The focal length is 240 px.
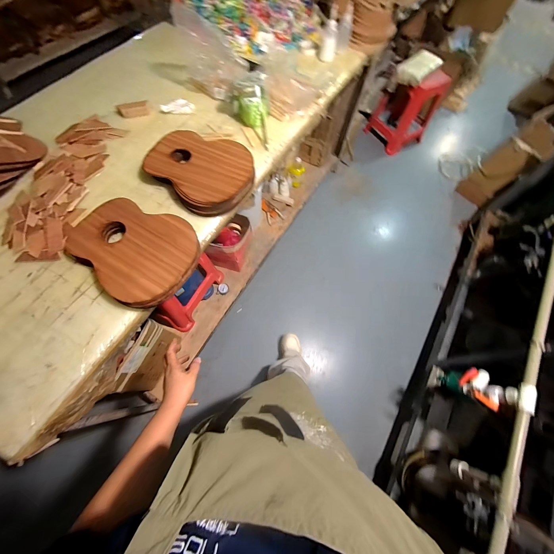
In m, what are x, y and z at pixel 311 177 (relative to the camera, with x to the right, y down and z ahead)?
(0.237, -0.686, 1.661)

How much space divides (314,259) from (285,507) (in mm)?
1367

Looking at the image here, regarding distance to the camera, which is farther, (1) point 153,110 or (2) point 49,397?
(1) point 153,110

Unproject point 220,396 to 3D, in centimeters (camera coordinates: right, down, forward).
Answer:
(-30.9, 64.7, 130.6)

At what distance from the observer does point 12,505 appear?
3.457ft

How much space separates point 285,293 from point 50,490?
1.479 meters

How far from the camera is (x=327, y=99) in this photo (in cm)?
97.2

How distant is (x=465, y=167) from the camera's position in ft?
6.726

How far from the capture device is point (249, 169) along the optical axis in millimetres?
707

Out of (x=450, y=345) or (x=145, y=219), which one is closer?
(x=145, y=219)

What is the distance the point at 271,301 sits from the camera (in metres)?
1.505

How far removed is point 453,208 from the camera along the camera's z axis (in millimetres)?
1808

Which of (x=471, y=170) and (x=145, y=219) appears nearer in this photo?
(x=145, y=219)

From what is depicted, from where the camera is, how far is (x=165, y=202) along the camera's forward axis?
71.1 centimetres

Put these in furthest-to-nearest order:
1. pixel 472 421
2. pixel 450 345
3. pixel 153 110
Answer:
pixel 450 345
pixel 472 421
pixel 153 110

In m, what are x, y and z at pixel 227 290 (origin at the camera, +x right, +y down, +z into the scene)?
(-0.274, 0.074, 1.346)

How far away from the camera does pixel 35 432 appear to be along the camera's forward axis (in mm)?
493

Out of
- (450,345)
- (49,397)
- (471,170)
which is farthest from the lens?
(471,170)

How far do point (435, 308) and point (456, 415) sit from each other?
2.109 feet

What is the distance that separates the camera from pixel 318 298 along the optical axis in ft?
4.995

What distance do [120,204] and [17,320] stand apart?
367 mm

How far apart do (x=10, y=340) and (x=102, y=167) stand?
1.712 ft

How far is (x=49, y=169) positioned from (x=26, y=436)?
69.0 centimetres
